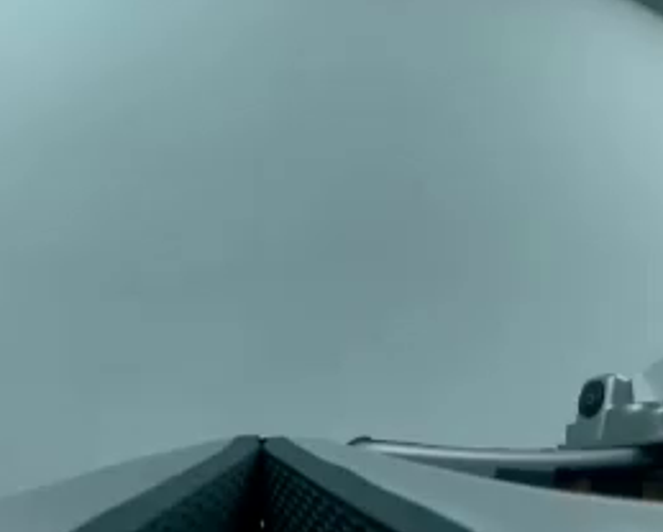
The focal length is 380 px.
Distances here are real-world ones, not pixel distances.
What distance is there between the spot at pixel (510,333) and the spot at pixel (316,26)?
780mm
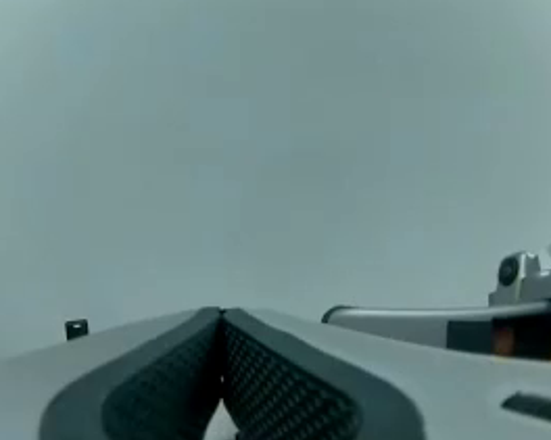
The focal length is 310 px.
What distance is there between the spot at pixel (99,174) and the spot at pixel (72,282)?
283mm
